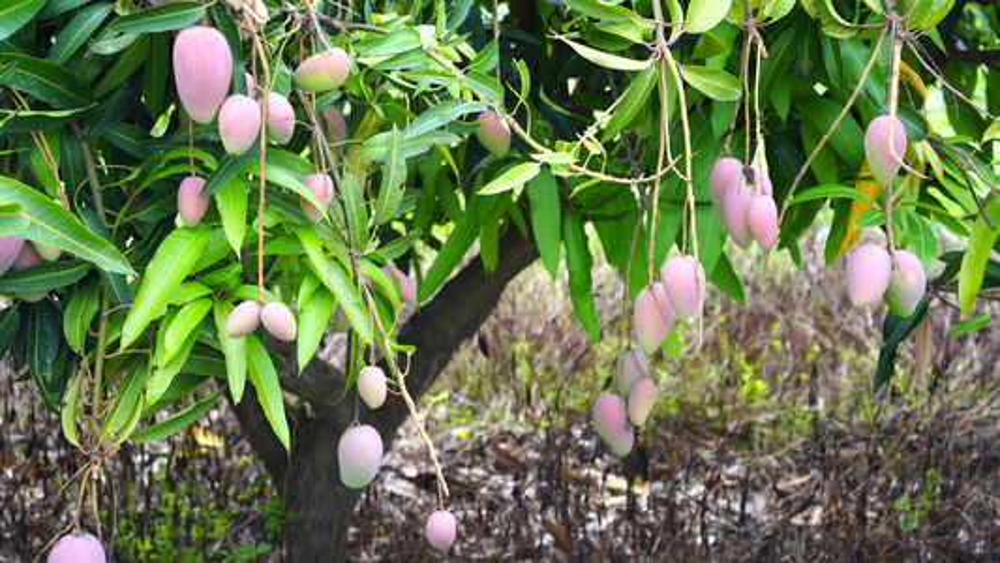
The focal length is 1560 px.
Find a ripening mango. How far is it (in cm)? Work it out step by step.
Position in the image: (201, 72)
Edges: (201, 27), (203, 124)
Apparent size = sqrt((203 - 201)^2 + (124 - 27)^2) = 97 px
Physical size ≈ 10.7 cm
Depth = focal length * physical size / apparent size = 1560 * 10.7 / 97 = 172.1 cm
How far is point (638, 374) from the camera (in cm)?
213.5
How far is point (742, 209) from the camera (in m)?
1.779
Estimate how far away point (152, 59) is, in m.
1.965
